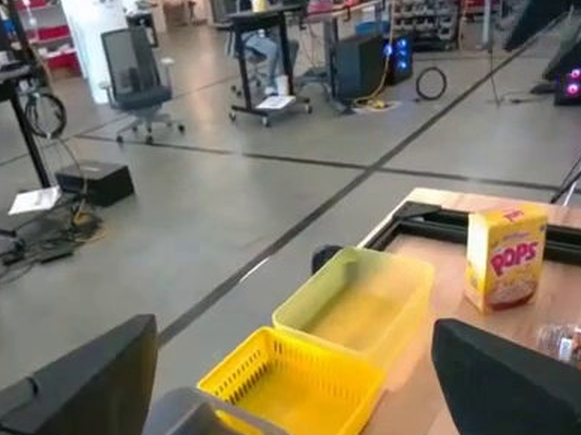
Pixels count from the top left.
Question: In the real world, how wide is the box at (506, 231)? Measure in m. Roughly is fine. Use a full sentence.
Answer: The real width of the box at (506, 231) is roughly 0.08 m.

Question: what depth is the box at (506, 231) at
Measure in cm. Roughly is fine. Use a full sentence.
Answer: In this image, the depth of the box at (506, 231) is roughly 54 cm.

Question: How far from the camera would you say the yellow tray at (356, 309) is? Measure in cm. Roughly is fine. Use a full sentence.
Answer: The distance between the lens and the yellow tray at (356, 309) is 64 cm.

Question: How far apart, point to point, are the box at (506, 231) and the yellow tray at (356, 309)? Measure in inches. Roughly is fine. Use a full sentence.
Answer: The vector from the box at (506, 231) to the yellow tray at (356, 309) has a length of 8 in.

